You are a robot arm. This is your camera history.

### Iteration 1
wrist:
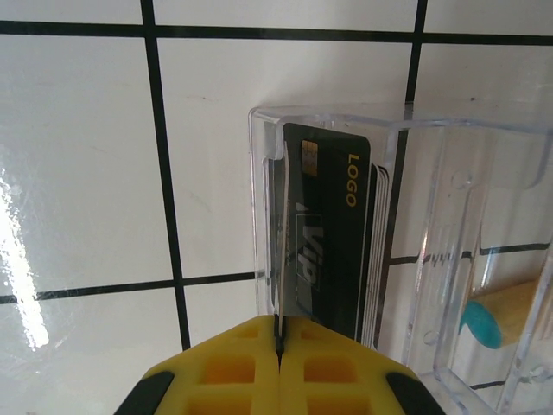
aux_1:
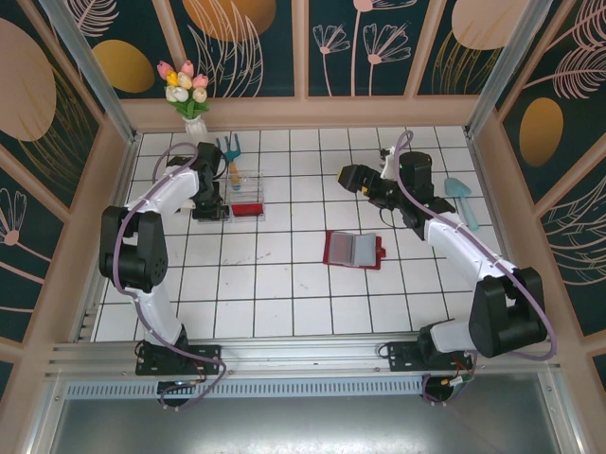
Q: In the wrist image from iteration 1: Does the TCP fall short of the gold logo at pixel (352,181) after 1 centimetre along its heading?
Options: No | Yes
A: Yes

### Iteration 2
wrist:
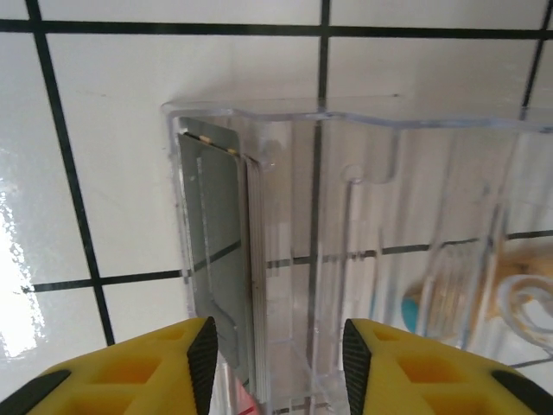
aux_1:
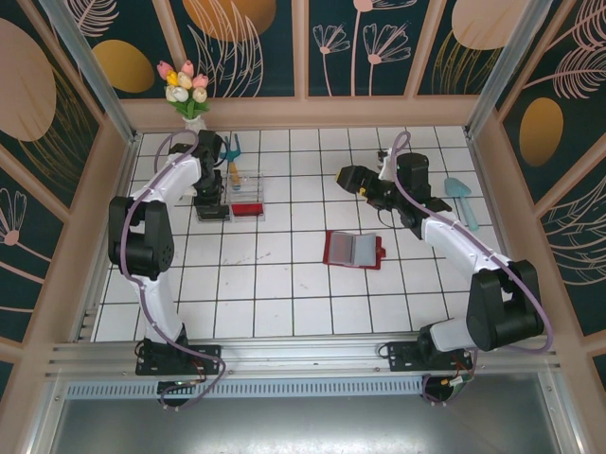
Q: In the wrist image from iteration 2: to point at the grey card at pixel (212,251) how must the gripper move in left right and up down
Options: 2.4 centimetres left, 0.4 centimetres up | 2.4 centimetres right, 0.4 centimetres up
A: 2.4 centimetres left, 0.4 centimetres up
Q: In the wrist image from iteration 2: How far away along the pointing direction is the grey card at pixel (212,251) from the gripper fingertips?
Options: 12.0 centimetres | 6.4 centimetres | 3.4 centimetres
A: 3.4 centimetres
